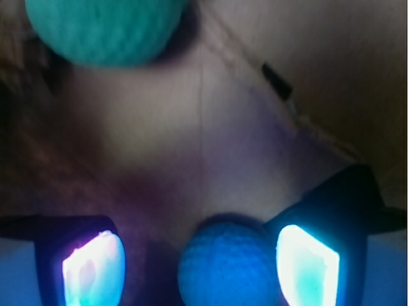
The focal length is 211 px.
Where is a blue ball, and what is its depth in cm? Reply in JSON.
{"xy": [223, 265], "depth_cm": 7.4}
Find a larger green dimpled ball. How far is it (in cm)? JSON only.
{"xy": [105, 28], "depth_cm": 4.3}
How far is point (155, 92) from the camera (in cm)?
7.9
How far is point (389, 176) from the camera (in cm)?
7.4
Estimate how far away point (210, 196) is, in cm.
9.5
